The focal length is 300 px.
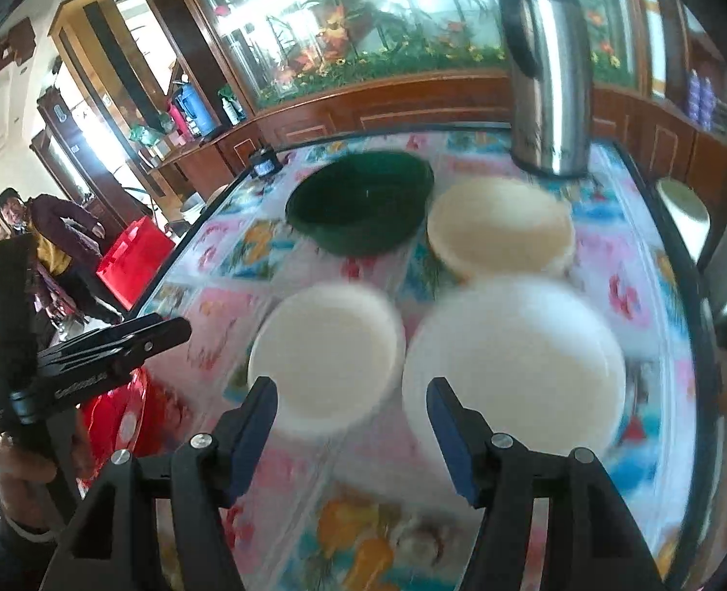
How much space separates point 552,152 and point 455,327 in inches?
11.75

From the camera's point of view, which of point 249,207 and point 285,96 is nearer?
point 249,207

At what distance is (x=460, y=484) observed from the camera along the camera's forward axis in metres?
0.068

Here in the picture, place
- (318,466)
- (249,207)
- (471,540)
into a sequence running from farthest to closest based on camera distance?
(249,207) → (318,466) → (471,540)

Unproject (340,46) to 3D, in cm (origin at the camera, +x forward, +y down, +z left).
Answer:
(92.3, -104.2, 8.4)

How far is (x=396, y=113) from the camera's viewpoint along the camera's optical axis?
3.531 feet

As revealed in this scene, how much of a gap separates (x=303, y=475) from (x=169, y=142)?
216.8cm

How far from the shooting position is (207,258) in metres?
0.454

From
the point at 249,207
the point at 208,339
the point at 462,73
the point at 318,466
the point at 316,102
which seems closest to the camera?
the point at 318,466

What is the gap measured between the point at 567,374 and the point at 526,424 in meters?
0.047

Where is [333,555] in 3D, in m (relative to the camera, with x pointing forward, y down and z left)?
(0.159, 0.193, 0.020)

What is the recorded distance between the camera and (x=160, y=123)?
1498 mm

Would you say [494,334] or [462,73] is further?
[462,73]

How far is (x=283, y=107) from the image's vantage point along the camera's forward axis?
46.35 inches

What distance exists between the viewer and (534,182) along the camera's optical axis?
13.36 inches

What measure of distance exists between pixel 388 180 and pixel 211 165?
1.451 m

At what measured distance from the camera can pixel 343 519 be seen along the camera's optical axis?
0.581 ft

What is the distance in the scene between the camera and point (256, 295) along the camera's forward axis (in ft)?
1.159

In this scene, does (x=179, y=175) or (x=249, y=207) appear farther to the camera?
(x=179, y=175)

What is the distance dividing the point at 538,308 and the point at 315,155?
0.527 metres

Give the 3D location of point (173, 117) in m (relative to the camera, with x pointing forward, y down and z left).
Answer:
(1.470, -1.241, 1.281)

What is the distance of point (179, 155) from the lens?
4.507 feet

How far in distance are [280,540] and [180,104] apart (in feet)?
6.415
